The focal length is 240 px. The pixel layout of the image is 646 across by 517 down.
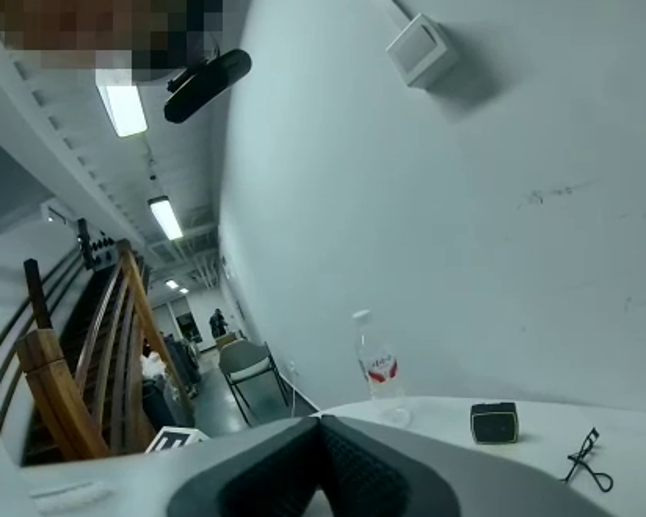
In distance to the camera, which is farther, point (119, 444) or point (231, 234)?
point (231, 234)

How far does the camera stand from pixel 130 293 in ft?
7.347

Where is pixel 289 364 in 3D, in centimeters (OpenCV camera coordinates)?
(-29.7, 92.1, 193.4)

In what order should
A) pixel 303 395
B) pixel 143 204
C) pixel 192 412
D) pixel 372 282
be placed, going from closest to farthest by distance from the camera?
pixel 372 282, pixel 303 395, pixel 192 412, pixel 143 204

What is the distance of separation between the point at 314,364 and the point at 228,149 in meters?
1.516

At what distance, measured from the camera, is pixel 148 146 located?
1691mm

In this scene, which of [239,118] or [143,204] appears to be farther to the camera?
[143,204]

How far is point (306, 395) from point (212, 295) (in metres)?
3.255

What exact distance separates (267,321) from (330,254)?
5.280ft

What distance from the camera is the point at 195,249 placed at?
12.187 ft

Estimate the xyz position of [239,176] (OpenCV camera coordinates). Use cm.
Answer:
(-53.1, -53.8, 147.4)

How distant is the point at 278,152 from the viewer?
0.883 metres

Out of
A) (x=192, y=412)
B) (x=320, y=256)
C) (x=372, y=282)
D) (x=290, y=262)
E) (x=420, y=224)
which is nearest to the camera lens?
(x=420, y=224)

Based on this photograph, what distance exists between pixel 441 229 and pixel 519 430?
34.9 centimetres

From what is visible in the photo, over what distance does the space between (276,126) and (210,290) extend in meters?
4.168

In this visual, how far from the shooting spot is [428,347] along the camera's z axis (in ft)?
1.602

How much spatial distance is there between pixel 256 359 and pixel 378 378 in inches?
74.27

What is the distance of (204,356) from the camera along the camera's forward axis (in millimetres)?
3957

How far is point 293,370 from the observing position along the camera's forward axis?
184.1 centimetres

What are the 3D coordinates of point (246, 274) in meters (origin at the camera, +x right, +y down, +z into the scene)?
(-0.759, 0.153, 2.312)

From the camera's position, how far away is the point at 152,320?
7.886 feet

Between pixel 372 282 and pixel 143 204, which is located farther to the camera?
pixel 143 204

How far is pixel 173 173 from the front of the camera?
7.251 ft
